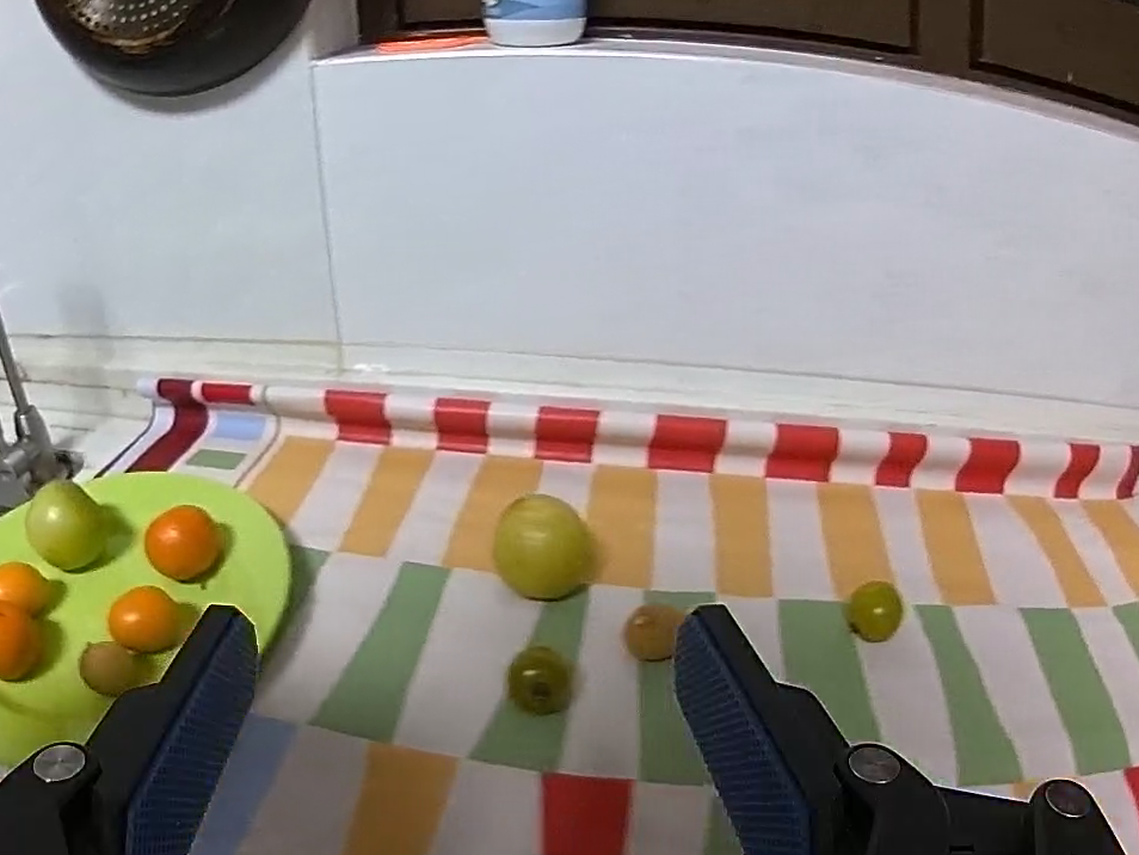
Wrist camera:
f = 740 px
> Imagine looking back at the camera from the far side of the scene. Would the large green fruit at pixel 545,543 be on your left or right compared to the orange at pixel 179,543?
left
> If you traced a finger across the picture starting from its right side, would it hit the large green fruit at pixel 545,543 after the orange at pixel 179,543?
no
